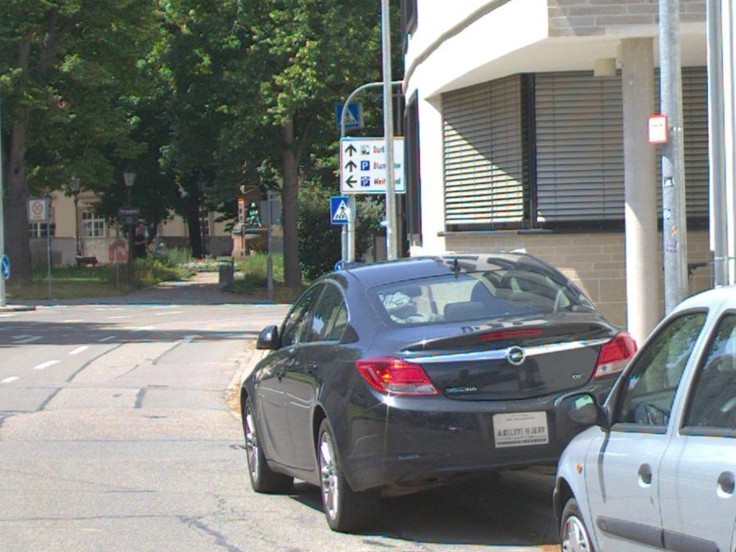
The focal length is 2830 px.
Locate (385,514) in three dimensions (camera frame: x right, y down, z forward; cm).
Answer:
(10, 131, 1560)

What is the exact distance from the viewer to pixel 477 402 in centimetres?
1503

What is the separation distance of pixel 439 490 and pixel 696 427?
5.26 m

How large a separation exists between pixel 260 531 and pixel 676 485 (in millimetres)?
6260

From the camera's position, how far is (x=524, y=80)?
32.6 meters

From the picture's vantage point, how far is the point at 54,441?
2460 cm

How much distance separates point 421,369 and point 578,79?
17.2m

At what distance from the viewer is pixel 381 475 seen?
14927 millimetres

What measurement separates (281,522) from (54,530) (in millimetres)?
1417

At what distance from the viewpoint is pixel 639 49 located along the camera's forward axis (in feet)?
89.3

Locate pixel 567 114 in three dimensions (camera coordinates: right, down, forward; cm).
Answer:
(225, -181, 3197)

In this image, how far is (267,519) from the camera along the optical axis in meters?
17.0

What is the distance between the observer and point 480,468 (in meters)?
15.0

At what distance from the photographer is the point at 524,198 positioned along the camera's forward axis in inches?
1314

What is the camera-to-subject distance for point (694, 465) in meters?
10.1

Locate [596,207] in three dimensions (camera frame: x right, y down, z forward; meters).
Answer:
(2.59, -0.77, 31.93)
